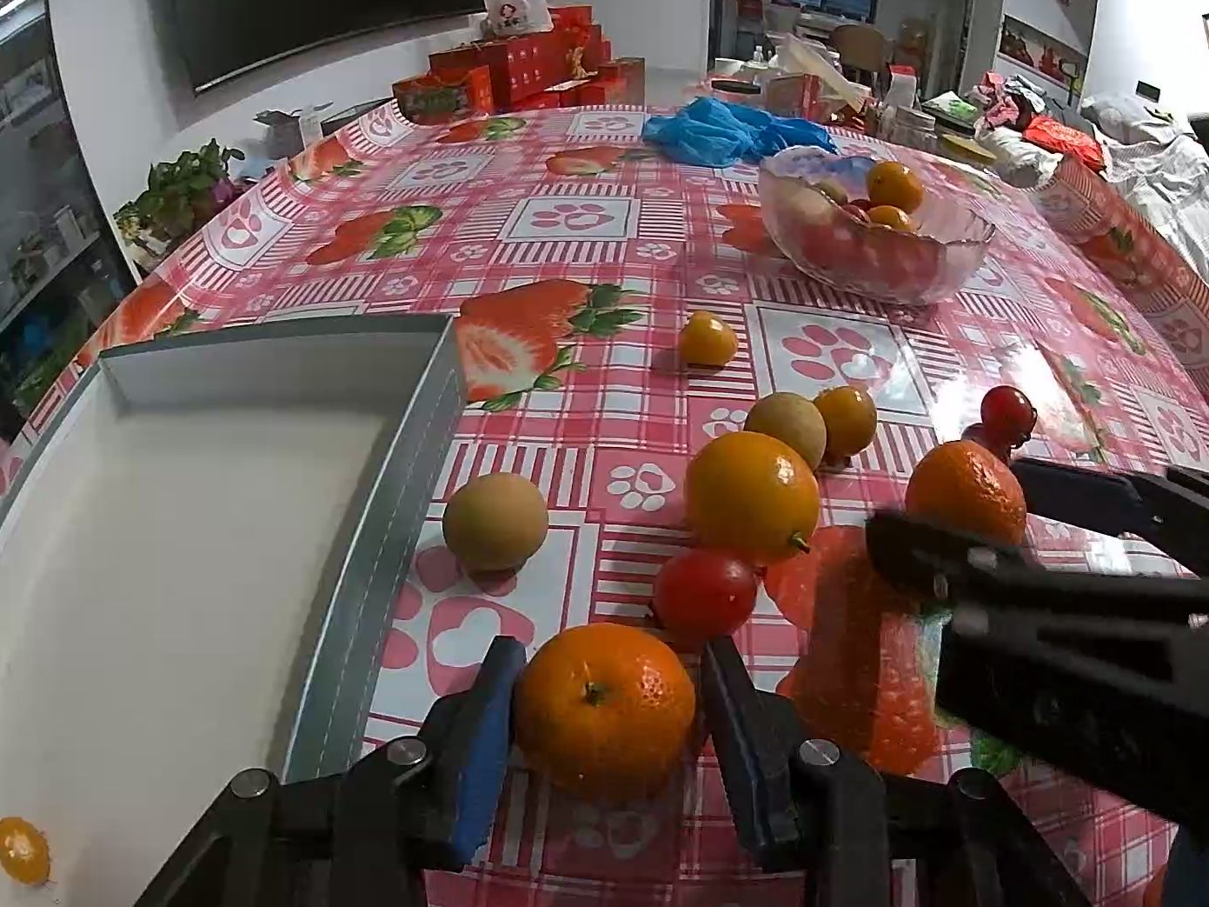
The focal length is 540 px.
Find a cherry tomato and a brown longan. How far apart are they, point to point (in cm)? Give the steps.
Cherry tomato: pixel (707, 596), depth ≈ 12.2 cm
Brown longan: pixel (495, 520), depth ≈ 13.2 cm
Difference across the image ≈ 5.4 cm
Depth difference = 13.2 - 12.2 = 1.0 cm
Straight-line distance = sqrt(difference across the image^2 + depth difference^2) = sqrt(5.4^2 + 1.0^2) = 5.5 cm
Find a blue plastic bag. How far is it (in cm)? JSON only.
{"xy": [724, 131], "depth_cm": 33.5}
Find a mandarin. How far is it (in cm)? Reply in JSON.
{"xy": [604, 707], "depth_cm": 9.5}
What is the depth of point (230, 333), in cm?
16.9
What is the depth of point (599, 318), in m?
0.216
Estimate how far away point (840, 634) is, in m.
0.132
